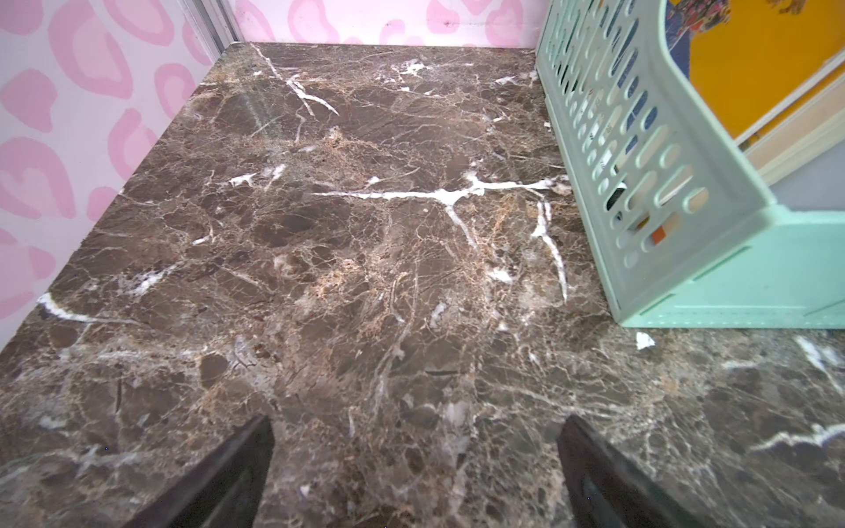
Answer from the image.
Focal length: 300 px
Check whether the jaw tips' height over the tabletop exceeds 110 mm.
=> no
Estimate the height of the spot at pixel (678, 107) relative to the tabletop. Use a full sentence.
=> Relative to the tabletop, the height of the spot at pixel (678, 107) is 84 mm.
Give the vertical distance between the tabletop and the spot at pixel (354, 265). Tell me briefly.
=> The spot at pixel (354, 265) is 0 mm above the tabletop.
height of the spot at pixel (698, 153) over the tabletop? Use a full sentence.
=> Measured up from the tabletop, the spot at pixel (698, 153) is at 81 mm.
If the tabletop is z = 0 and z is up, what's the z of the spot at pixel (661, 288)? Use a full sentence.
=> Measured up from the tabletop, the spot at pixel (661, 288) is at 39 mm.
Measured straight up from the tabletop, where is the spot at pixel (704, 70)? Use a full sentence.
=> Measured up from the tabletop, the spot at pixel (704, 70) is at 76 mm.
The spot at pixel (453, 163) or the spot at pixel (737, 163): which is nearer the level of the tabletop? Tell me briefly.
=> The one that's lower is the spot at pixel (453, 163).
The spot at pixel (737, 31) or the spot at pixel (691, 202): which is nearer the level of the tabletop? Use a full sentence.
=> Of the spot at pixel (737, 31) and the spot at pixel (691, 202), the spot at pixel (691, 202) is lower.
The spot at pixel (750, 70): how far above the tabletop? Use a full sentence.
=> Relative to the tabletop, the height of the spot at pixel (750, 70) is 86 mm.
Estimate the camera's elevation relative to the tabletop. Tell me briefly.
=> The lens's height over the tabletop is 167 mm.
